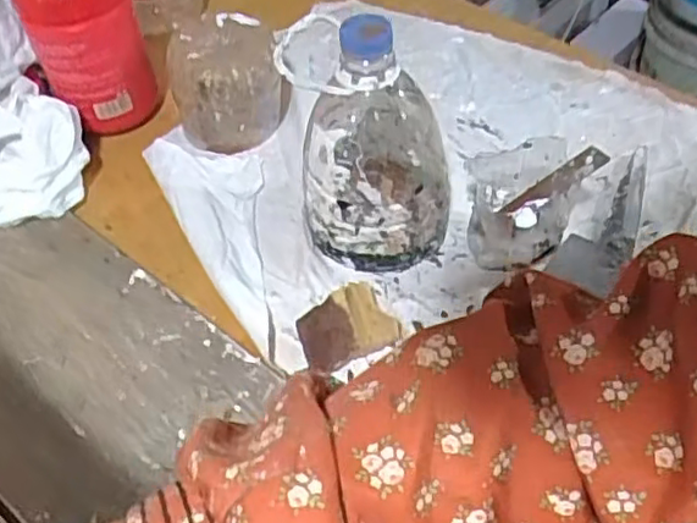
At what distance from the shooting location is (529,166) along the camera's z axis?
1.776 ft

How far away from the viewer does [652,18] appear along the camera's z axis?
1.289 meters

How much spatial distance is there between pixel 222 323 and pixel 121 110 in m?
0.237

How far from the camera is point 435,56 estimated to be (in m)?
0.678

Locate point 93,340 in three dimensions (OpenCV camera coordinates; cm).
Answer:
(-17.2, 5.3, 50.8)

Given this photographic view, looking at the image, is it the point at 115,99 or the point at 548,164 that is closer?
the point at 548,164

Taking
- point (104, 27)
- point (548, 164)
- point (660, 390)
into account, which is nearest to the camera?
point (660, 390)

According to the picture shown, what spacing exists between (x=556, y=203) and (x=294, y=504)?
0.318 m

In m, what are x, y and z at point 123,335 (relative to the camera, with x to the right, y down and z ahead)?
(-0.151, 0.050, 0.506)

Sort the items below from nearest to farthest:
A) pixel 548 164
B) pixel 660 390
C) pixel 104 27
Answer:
pixel 660 390 < pixel 548 164 < pixel 104 27

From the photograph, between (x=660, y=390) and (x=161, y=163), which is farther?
(x=161, y=163)

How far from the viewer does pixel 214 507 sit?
22.2 centimetres

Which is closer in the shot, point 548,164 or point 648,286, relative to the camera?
point 648,286

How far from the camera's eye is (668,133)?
0.593m

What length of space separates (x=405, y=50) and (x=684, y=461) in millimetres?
524

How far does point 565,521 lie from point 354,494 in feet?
0.241

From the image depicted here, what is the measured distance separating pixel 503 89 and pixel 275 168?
0.675 feet

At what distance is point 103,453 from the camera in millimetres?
453

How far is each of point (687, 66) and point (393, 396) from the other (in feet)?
4.323

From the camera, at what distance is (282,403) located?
0.848ft

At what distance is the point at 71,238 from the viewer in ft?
1.853

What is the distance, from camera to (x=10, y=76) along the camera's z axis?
0.618 m

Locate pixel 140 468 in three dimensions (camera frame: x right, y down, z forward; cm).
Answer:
(-12.3, 12.2, 44.6)
